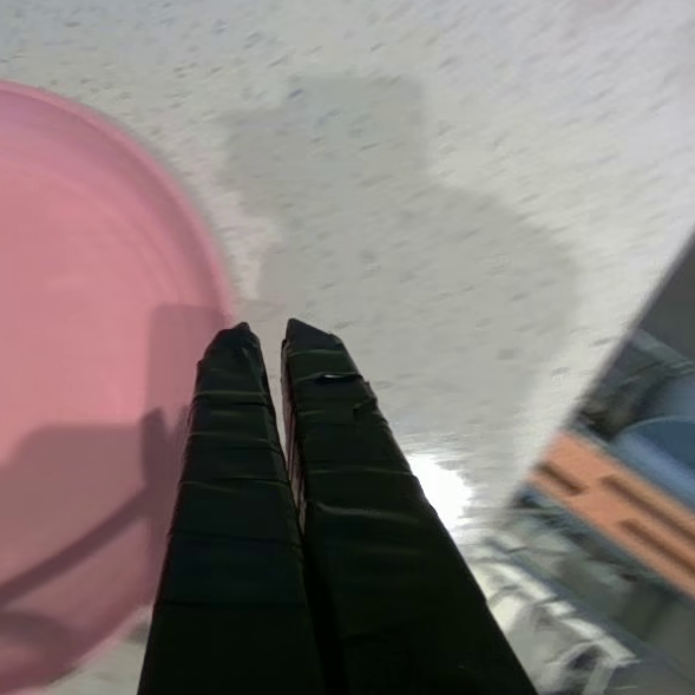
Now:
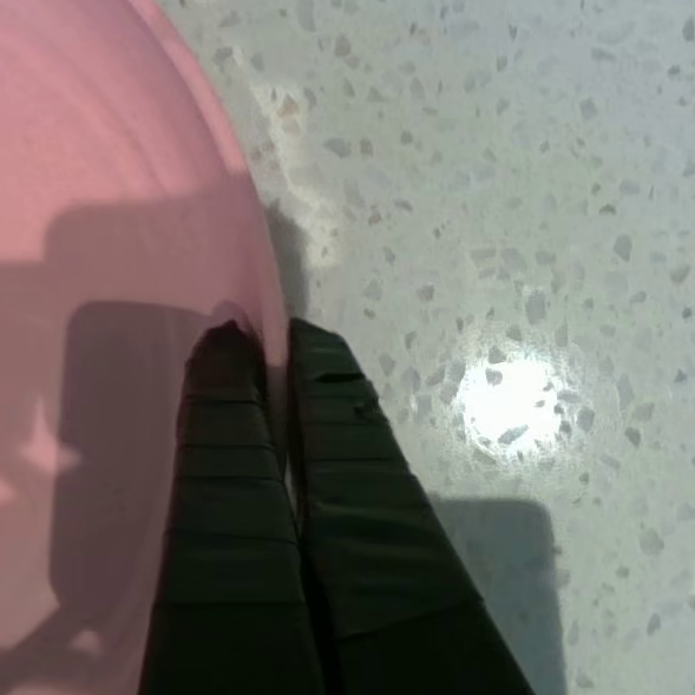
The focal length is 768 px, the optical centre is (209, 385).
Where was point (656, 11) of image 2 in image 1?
[303, 129]
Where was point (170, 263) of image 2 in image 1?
[66, 244]
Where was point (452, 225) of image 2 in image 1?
[211, 228]
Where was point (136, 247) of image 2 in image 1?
[49, 236]
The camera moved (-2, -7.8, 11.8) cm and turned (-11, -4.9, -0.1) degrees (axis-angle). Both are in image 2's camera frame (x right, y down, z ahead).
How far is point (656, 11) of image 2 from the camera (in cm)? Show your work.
In image 1: (303, 129)
Lens distortion: too large to triangulate
Estimated depth: about 12.9 cm
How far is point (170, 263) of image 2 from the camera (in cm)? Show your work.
In image 1: (66, 244)
Lens distortion: small
With the camera's turn undone = (66, 244) rotated by (11, 4.9, 0.1) degrees = (128, 87)
Shift in y = 87 - 263 = -176 px
Pixels from centre = 87 - 385 = -298 px
Depth = (focal length * move down - pixels from centre * move ahead) / shift = (768 * (-7.8) - (-298) * 11.8) / (-176) = (-5990.4 - (-3516.4)) / (-176) = -2474 / (-176) = 14.1 cm
